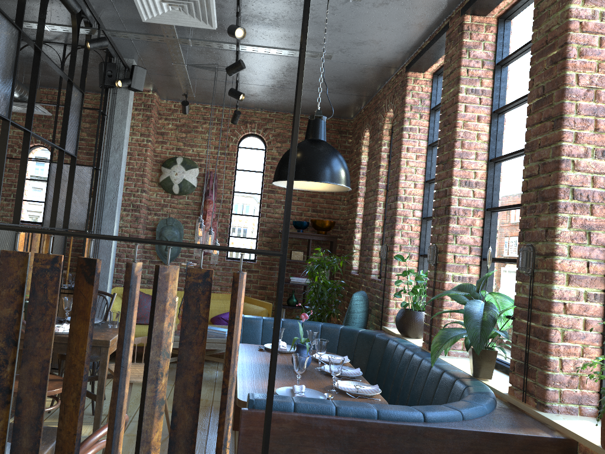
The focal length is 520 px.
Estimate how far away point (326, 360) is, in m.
3.756
